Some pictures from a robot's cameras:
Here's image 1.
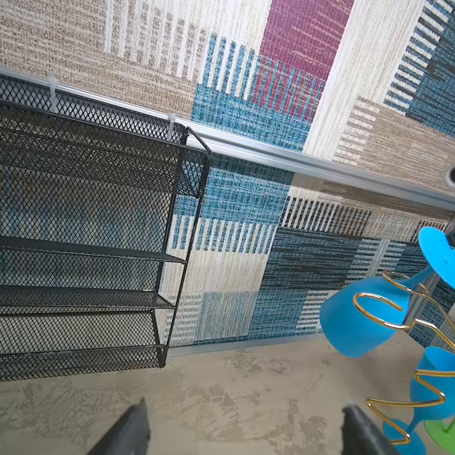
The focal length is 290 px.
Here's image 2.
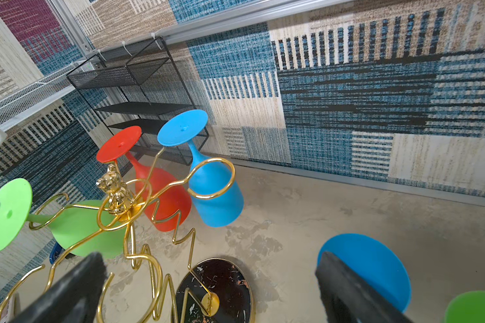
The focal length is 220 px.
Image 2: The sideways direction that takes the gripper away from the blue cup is left.
